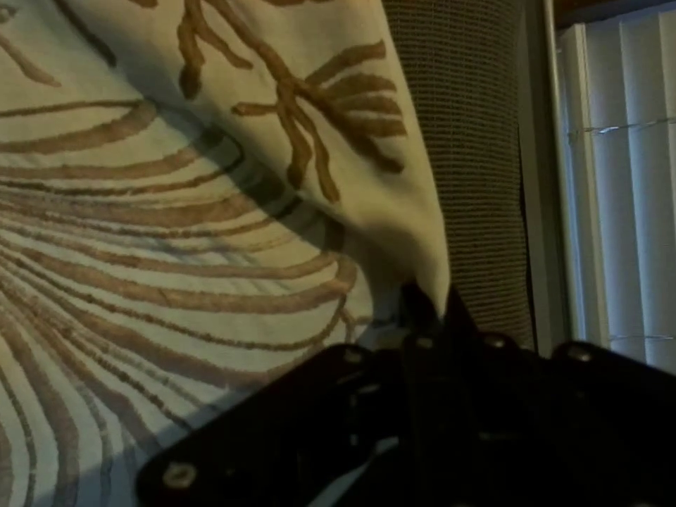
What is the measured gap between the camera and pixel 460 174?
1.381ft

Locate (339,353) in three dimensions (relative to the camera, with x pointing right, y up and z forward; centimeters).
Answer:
(0.0, -2.3, 11.9)

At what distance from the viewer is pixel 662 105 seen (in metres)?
0.683

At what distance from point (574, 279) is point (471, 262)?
376 mm

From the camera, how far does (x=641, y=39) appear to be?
0.689 metres

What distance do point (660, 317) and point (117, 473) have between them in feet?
2.445

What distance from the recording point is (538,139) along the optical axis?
71.9 cm

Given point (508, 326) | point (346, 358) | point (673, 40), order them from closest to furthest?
point (346, 358) → point (508, 326) → point (673, 40)

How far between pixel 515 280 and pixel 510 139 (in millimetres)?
126

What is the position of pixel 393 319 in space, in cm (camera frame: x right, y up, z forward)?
(1.8, -2.1, 16.6)

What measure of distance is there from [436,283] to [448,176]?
0.272 m

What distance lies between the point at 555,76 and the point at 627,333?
0.367 metres

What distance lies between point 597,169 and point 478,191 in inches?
15.09

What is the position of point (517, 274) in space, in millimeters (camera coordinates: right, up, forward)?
(163, -19, 467)

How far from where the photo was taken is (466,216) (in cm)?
42.6

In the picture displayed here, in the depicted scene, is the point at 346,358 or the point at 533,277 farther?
the point at 533,277

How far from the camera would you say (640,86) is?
27.25 inches

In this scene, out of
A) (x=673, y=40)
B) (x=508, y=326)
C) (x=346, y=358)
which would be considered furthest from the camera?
(x=673, y=40)

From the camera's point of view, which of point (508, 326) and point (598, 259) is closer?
point (508, 326)

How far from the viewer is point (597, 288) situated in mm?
722

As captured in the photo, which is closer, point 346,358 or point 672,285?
point 346,358

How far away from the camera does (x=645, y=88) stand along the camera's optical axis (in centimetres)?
69.0

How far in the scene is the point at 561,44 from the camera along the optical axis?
722mm
